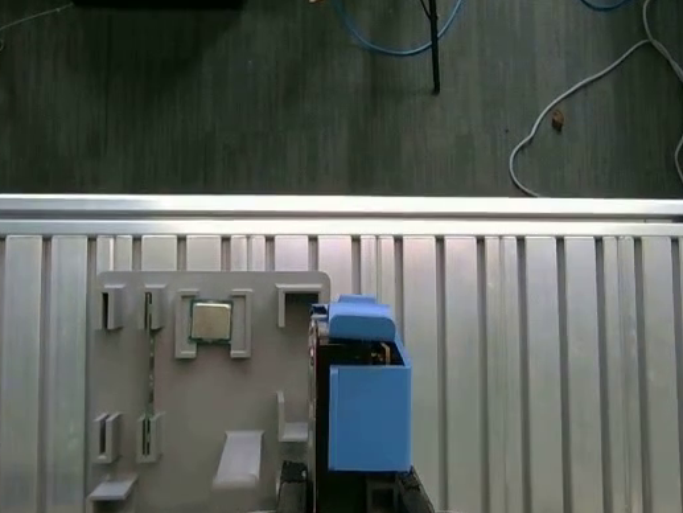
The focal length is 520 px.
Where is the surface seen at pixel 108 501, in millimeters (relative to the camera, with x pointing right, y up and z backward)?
(-191, -202, -418)

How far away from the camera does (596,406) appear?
1.648 feet

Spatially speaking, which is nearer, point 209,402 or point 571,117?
point 209,402

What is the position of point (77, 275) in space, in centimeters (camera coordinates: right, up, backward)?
(-23.3, -1.7, -44.9)

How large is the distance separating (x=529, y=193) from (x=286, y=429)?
1118 mm

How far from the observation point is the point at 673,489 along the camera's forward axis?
1.656 ft

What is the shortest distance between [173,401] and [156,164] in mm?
920

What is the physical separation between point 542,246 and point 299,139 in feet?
2.915

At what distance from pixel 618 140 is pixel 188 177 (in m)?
1.131

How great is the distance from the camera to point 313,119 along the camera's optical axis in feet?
4.281

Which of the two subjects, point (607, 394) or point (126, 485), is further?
point (607, 394)

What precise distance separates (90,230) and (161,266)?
7.1 centimetres

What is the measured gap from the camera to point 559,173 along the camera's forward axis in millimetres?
1388

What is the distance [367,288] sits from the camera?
1.583ft

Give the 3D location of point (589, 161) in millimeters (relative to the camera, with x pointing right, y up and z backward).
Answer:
(655, 249, -1402)

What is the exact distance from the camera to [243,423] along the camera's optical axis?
45.4 centimetres

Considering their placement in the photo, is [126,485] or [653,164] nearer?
[126,485]

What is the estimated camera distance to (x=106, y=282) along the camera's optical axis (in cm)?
44.5

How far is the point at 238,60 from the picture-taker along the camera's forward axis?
1290 mm

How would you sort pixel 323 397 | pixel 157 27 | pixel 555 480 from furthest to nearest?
pixel 157 27 > pixel 555 480 > pixel 323 397

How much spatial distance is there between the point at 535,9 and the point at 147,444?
145.7cm

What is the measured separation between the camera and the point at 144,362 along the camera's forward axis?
0.446 metres

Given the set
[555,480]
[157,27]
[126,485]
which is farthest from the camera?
[157,27]
